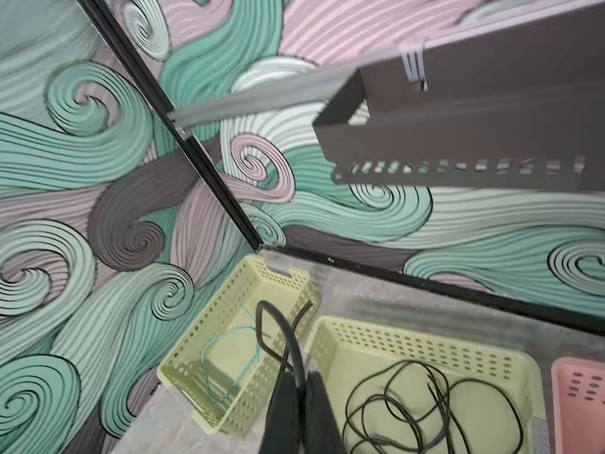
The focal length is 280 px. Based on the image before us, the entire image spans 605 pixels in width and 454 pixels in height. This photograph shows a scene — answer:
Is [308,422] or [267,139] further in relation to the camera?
[267,139]

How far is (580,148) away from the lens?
0.17 meters

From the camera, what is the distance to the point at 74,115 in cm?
50.4

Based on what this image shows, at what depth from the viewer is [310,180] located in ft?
1.83

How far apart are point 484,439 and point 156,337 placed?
642mm

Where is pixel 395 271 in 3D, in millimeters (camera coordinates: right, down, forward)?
(193, 86, 599)

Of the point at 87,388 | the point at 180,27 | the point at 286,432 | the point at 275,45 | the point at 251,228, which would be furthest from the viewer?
the point at 251,228

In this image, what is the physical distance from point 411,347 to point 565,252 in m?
0.23

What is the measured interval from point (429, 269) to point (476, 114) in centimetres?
40.4

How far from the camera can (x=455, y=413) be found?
39.4cm

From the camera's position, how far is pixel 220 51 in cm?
46.1

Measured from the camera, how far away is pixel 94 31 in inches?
20.06

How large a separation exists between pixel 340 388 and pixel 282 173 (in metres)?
0.39

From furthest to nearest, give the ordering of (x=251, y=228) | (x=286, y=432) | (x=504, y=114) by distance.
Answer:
(x=251, y=228), (x=504, y=114), (x=286, y=432)

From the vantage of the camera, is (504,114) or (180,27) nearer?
(504,114)

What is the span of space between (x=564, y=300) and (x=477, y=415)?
0.21 m

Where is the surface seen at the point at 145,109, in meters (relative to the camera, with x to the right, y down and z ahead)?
(-0.332, -0.232, 0.593)

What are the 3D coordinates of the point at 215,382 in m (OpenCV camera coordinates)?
(-0.174, 0.290, 0.567)

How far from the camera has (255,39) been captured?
1.355ft

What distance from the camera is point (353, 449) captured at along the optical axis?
0.40 meters

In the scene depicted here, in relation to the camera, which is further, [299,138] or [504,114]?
[299,138]

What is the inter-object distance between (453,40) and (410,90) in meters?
0.06

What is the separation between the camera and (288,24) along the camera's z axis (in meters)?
0.38
